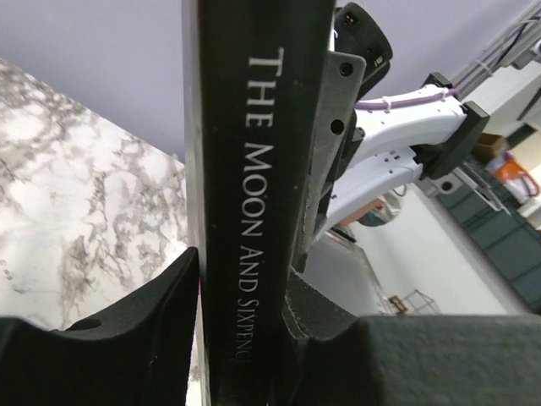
* **farther from viewpoint the spot at pixel [429, 372] vs the spot at pixel [79, 331]:** The spot at pixel [79, 331]
* **farther from viewpoint the spot at pixel [502, 238] vs the spot at pixel [429, 226]:** The spot at pixel [429, 226]
* **farther from viewpoint the spot at pixel [174, 255] vs the spot at pixel [354, 311]:** The spot at pixel [354, 311]
* **Distance (the spot at pixel [354, 311], the spot at pixel [429, 372]):** 86.3 cm
* **the spot at pixel [393, 121] depth from viewpoint:** 41.7 cm
* **straight-line distance the spot at pixel [174, 255] to the spot at pixel [502, 238]:** 258.9 cm
